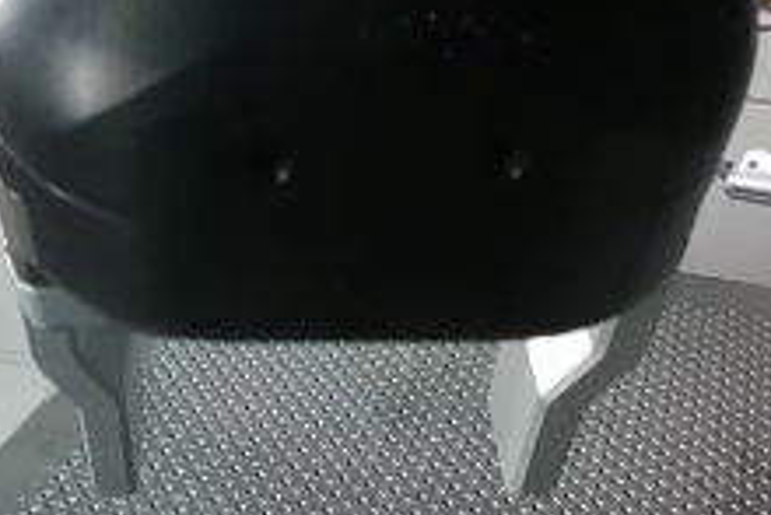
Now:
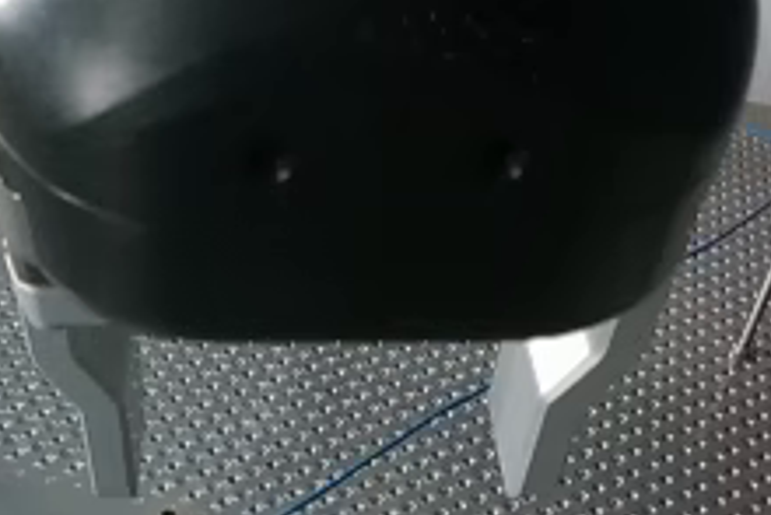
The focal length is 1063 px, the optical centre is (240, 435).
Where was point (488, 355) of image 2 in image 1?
out of view
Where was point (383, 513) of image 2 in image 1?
out of view
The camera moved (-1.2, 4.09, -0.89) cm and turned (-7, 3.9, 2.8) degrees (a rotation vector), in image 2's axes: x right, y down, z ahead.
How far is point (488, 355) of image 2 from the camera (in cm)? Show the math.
In image 1: out of view, so can't triangulate
Estimated depth: about 75.6 cm
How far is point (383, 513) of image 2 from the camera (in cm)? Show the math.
In image 1: out of view, so can't triangulate
Estimated depth: about 65.0 cm
